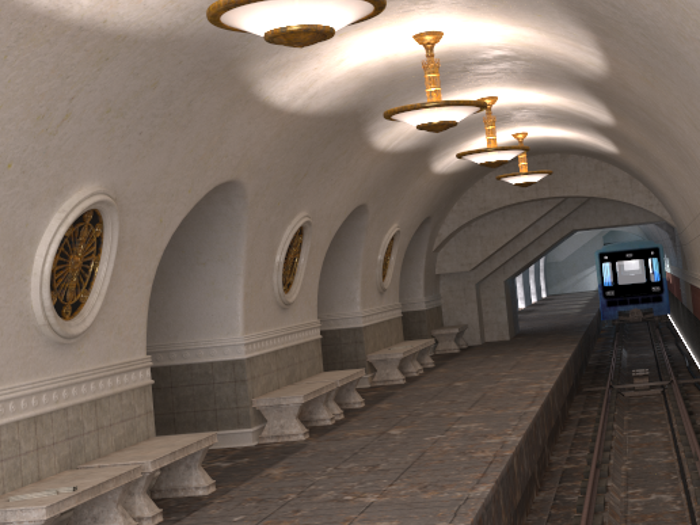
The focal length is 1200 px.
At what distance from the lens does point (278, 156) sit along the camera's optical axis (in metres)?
13.1

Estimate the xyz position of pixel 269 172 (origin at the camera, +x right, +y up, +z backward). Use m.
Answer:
(-0.87, 0.98, -13.20)

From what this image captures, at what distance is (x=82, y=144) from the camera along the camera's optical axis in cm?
891

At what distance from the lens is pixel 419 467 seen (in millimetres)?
10931

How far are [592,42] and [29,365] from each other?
5307mm

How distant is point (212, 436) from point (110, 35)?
4.15 metres

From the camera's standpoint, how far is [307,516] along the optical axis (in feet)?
30.3

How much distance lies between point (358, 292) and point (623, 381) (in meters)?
9.33

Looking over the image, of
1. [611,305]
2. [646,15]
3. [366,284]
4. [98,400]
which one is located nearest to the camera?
[646,15]

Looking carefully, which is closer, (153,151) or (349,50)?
(153,151)

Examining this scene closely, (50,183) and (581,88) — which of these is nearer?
(50,183)

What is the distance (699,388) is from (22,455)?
16502mm

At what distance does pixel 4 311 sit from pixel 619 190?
723 inches

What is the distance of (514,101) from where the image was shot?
16.6 metres

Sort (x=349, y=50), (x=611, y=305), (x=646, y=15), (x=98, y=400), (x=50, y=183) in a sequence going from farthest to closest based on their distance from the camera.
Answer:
(x=611, y=305) → (x=349, y=50) → (x=98, y=400) → (x=50, y=183) → (x=646, y=15)

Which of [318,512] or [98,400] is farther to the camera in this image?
[98,400]

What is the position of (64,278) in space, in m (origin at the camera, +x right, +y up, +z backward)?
(-2.18, -0.12, -9.48)

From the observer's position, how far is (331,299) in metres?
19.8

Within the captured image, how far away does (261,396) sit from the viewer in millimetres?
14076

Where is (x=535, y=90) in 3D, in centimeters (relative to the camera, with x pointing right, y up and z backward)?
(239, 222, -1532)

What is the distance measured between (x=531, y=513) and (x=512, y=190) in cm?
1302

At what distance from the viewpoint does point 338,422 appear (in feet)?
49.6

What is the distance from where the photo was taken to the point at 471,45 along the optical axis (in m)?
12.2
